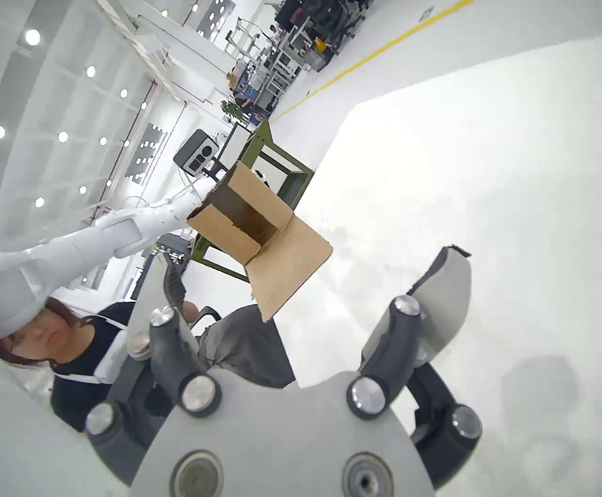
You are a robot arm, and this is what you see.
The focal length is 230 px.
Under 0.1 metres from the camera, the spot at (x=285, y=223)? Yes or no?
No.

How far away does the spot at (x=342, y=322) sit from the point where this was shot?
0.36 metres.

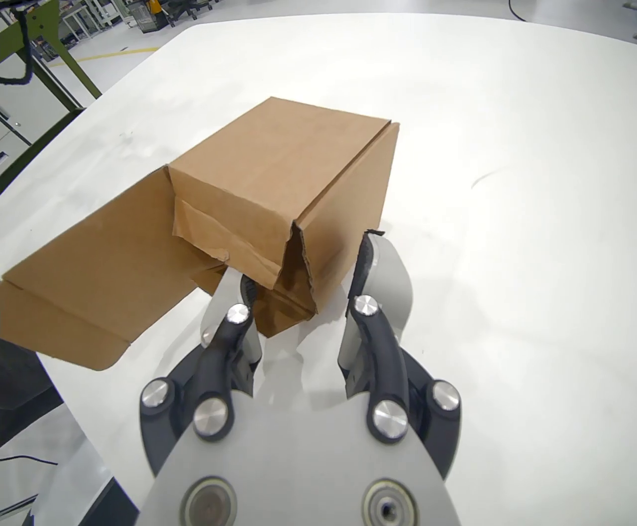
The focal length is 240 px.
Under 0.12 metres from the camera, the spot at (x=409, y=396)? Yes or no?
Yes.

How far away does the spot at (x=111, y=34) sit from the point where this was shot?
3.54 metres.

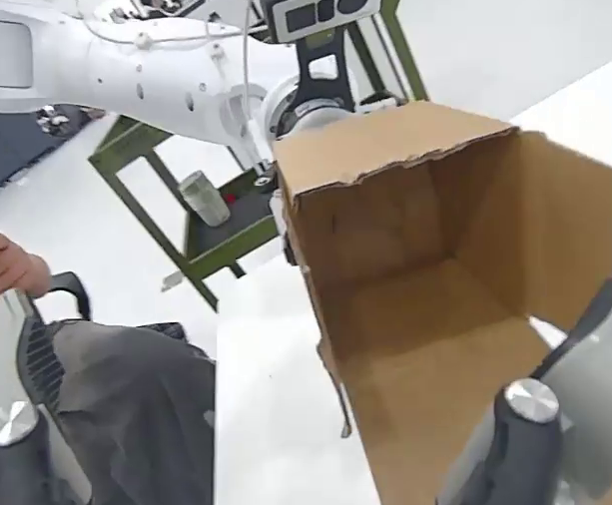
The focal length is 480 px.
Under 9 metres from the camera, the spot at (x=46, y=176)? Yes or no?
Yes.

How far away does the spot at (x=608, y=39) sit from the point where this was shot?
1.86 metres.

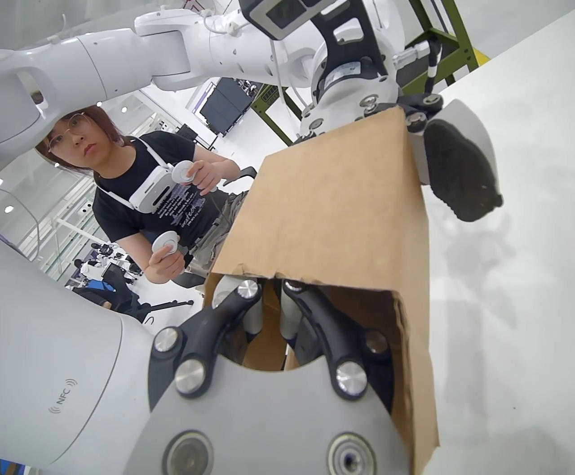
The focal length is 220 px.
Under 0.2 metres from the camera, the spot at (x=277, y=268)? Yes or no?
Yes.

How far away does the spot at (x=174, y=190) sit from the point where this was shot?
0.66 metres.

